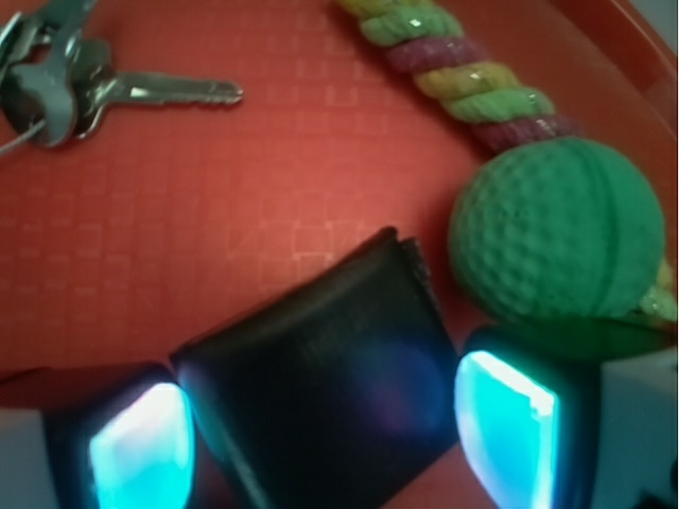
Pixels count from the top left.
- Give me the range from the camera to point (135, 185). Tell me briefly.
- From the lens, point (135, 185) is about 8.5 cm away.
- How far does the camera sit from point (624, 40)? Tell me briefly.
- Point (624, 40) appears at a camera distance of 9.4 cm.
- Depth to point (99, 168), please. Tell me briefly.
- The z-distance from the camera to point (99, 168) is 8.5 cm.
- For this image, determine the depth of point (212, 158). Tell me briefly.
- The z-distance from the camera to point (212, 158) is 8.7 cm.
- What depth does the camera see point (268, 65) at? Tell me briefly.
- Relative to the camera, point (268, 65) sits at a depth of 9.1 cm.
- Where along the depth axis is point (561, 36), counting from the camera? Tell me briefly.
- The camera sees point (561, 36) at a depth of 9.7 cm.
